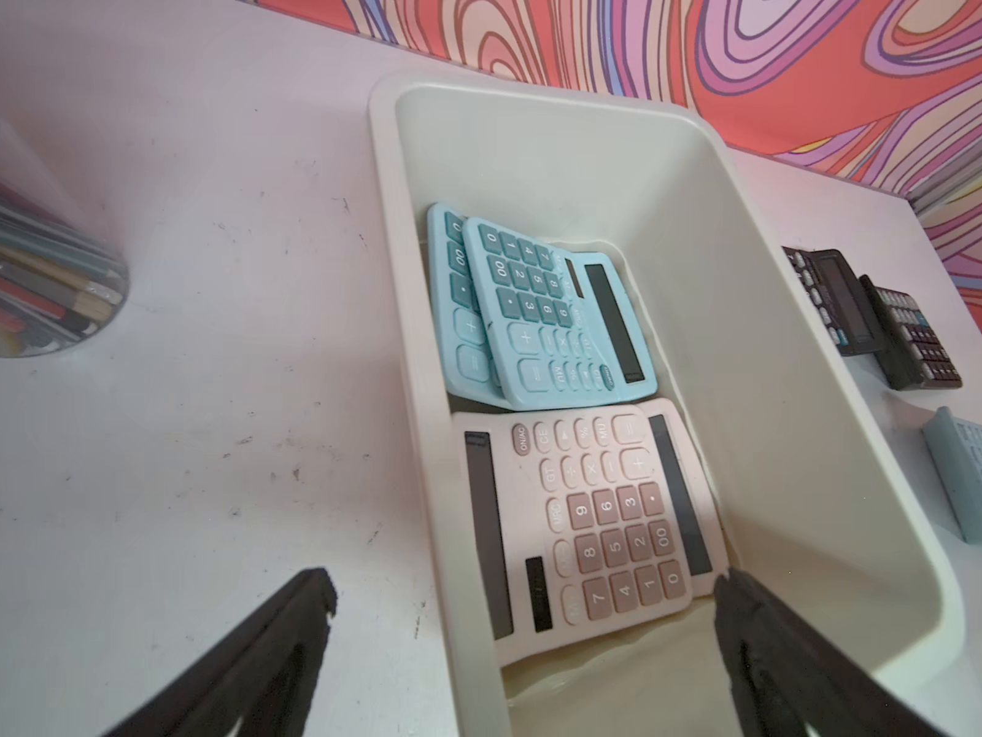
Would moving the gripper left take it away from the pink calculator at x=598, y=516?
yep
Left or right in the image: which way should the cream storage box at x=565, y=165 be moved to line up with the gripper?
left
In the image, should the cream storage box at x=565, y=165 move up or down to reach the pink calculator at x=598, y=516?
down
